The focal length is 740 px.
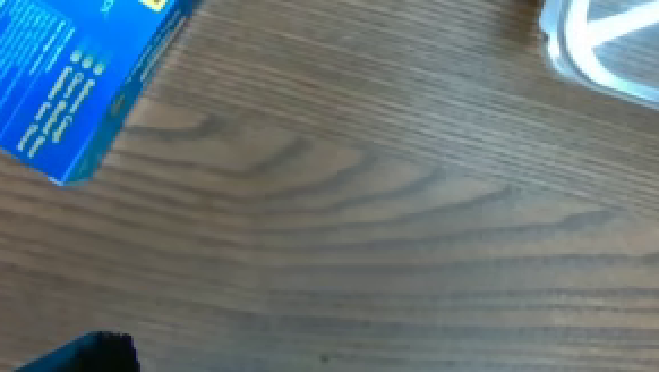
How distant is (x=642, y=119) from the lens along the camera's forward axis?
314mm

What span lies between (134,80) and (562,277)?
20.0cm

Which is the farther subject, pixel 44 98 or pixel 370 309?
pixel 370 309

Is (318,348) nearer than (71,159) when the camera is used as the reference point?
No

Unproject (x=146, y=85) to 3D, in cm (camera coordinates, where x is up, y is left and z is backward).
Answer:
(4.3, 7.5, -32.9)

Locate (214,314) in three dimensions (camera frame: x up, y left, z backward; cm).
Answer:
(-5.4, 4.7, -33.8)

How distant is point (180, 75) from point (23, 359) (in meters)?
0.134

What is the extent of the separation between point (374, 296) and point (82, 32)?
159 millimetres

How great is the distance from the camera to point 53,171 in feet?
1.019

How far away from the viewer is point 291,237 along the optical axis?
1.090 feet

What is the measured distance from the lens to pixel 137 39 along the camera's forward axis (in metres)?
0.301

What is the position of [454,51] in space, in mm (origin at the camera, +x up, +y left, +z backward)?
(59, -55, -319)

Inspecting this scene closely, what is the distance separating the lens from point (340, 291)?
33.3 cm

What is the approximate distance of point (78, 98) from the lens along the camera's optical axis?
1.004 feet

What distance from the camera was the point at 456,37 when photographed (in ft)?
1.044

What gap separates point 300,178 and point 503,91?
97 mm

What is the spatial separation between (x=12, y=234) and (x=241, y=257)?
0.307 ft

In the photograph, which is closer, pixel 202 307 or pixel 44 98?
pixel 44 98

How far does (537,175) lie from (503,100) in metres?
0.037

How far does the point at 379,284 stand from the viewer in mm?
331

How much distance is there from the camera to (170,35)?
1.053 ft
